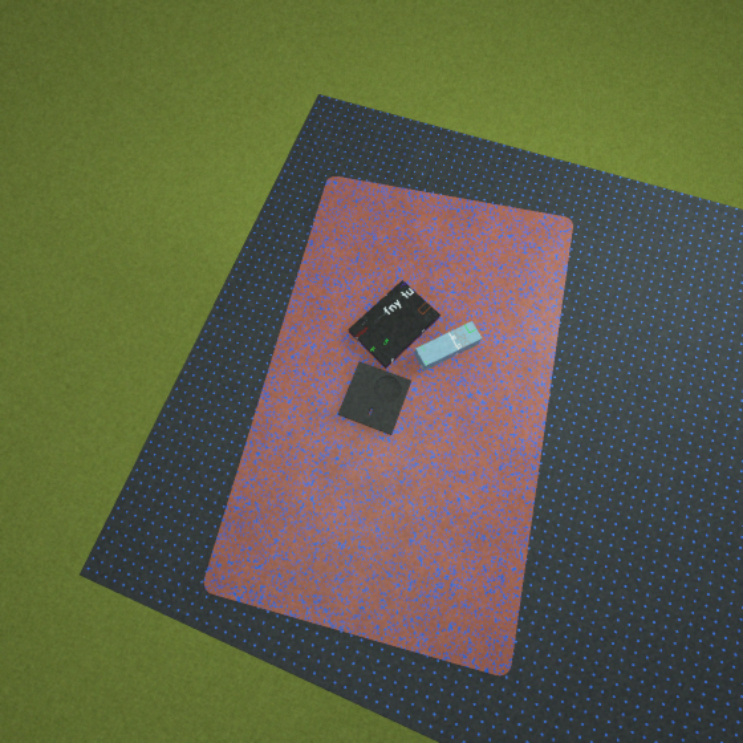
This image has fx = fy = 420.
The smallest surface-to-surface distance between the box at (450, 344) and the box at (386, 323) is 1.5 cm.
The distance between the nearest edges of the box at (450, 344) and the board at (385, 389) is 2.5 cm.
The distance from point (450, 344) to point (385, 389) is 11.9 cm.
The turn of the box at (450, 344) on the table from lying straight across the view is 26°.
